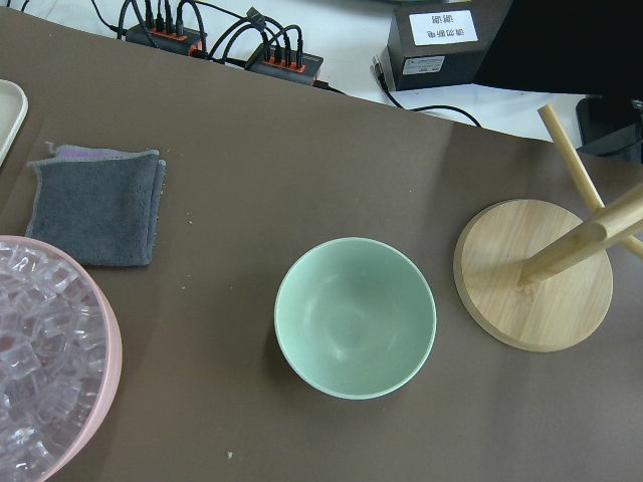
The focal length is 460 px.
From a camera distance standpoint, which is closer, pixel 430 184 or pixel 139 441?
pixel 139 441

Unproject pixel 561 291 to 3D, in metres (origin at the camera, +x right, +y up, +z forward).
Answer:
(0.225, -0.049, 0.437)

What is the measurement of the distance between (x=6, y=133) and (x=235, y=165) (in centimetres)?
25.3

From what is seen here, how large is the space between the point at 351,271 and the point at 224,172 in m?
0.177

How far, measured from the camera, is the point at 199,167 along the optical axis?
0.492 meters

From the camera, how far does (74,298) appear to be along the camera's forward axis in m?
0.369

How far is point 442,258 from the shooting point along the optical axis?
461mm

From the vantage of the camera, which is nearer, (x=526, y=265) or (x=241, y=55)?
(x=526, y=265)

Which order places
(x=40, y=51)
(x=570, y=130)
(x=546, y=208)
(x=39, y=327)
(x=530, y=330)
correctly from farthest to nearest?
(x=570, y=130)
(x=40, y=51)
(x=546, y=208)
(x=530, y=330)
(x=39, y=327)

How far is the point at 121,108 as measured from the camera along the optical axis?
1.687ft

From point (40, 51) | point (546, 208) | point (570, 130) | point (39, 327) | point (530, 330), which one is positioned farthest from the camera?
point (570, 130)

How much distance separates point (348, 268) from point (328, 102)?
20.2cm

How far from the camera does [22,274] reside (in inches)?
14.72

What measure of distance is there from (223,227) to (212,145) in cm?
9.6

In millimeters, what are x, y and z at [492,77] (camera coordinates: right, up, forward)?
(174, 166, 475)

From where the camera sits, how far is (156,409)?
0.416 metres

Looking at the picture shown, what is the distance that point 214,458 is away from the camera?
1.325ft

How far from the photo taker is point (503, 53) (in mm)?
442

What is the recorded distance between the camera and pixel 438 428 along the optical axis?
41.2 centimetres

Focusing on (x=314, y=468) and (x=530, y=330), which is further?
(x=530, y=330)

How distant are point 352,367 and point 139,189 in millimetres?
272

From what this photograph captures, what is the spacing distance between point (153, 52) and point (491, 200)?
0.415 meters

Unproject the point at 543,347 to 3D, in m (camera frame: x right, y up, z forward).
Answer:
(0.202, -0.100, 0.426)
